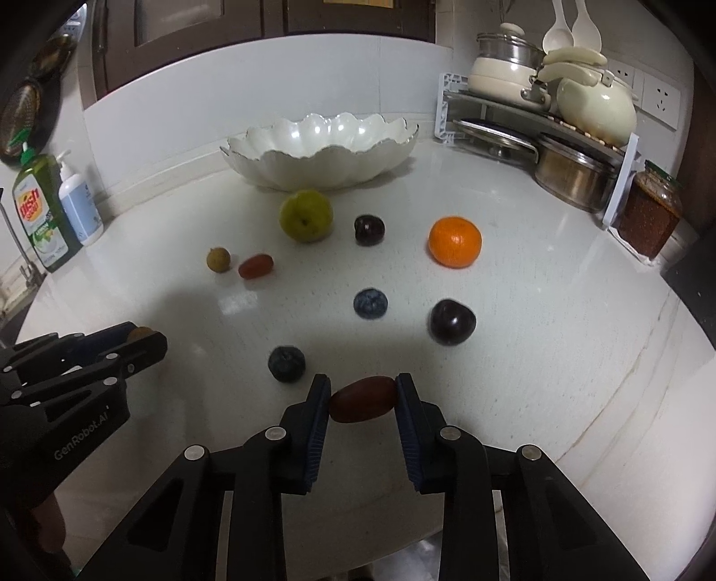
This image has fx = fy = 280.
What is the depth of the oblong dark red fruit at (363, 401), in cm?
11.6
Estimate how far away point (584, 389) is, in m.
0.139
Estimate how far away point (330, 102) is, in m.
0.427
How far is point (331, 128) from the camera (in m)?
0.429
